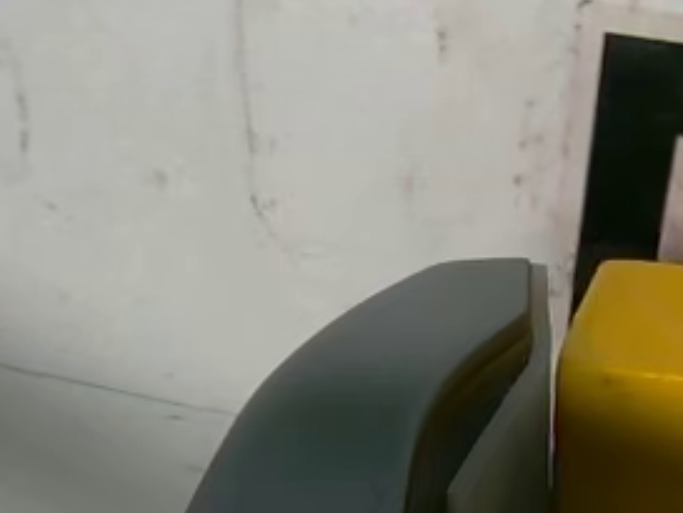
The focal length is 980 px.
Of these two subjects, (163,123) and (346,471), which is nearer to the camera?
(346,471)

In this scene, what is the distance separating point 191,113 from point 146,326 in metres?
0.061

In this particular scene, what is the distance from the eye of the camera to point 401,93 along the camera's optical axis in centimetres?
21.7

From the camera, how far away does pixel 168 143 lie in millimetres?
245

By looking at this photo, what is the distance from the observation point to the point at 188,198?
0.814 feet

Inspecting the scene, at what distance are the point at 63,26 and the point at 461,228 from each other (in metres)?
0.101

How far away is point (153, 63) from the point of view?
23.8cm

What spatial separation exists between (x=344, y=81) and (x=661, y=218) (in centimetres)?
7.5

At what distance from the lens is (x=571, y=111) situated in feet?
0.667

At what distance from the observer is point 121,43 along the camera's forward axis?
0.239 meters

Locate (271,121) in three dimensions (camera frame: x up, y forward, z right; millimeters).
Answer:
(30, 232, -15)

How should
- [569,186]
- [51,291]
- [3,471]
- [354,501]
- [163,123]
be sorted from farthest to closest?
[3,471] → [51,291] → [163,123] → [569,186] → [354,501]

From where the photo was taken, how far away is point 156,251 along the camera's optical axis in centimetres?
25.8

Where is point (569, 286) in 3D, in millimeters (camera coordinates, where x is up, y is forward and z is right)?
(-7, 217, 51)

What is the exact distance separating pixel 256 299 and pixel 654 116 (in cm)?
10.8

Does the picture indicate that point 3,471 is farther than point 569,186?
Yes

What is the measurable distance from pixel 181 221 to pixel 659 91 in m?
0.119

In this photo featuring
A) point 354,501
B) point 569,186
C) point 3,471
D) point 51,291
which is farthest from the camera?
point 3,471

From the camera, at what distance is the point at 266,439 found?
0.294 feet

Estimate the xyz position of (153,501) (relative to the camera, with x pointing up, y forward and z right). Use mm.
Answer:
(-72, 293, -54)

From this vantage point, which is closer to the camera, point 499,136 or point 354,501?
point 354,501

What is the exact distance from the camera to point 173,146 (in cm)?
24.4

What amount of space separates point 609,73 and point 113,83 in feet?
0.376
